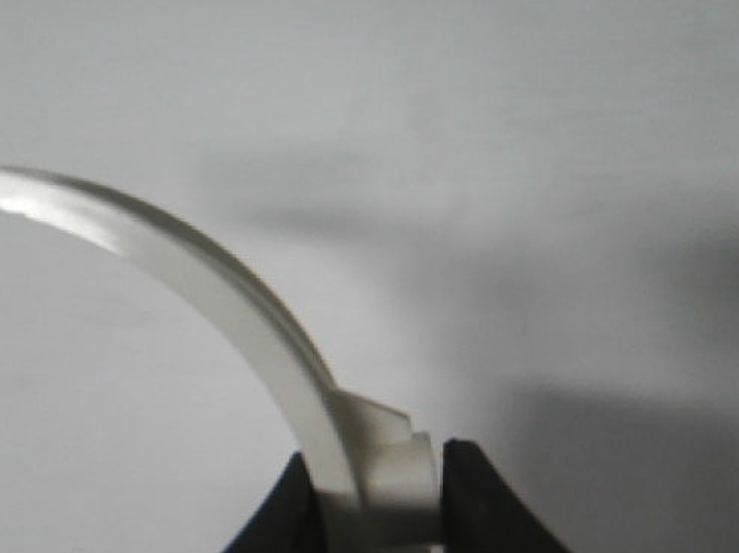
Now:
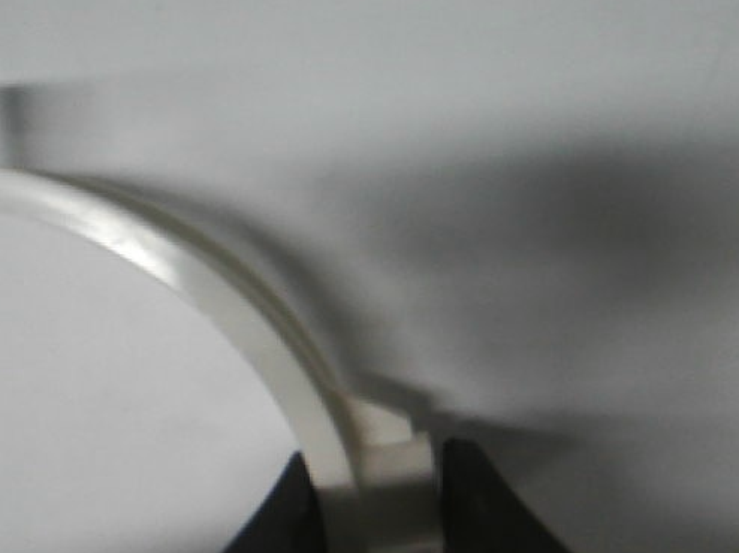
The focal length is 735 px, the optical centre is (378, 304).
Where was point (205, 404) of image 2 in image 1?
[35, 360]
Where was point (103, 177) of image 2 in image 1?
out of view
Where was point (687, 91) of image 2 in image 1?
[338, 185]
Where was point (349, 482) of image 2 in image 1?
moved
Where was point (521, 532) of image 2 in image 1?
on the gripper
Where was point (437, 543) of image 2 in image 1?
on the gripper
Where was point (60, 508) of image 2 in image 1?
out of view
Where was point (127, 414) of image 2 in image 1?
out of view
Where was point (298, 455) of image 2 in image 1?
on the gripper
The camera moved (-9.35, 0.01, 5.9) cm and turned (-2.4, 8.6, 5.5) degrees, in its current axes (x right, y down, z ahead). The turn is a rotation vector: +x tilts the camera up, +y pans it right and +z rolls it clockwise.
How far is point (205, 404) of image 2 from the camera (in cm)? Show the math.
Same point in image 1: (35, 360)
Lens distortion: small
Corrected for the turn = (35, 360) rotated by (2.4, -8.6, -5.5) degrees = (-103, 374)
Parallax in x = -103 − 205 = -308 px
Pixels from centre = -103 − 378 = -481 px
Depth = (focal length × move right − pixels from centre × move ahead) / parallax = (735 × (-9.35) − (-481) × 5.9) / (-308) = (-6872.25 − (-2837.9)) / (-308) = -4034.35 / (-308) = 13.1 cm
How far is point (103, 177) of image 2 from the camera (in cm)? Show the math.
Same point in image 1: out of view, so can't triangulate
Depth ≈ 13.2 cm
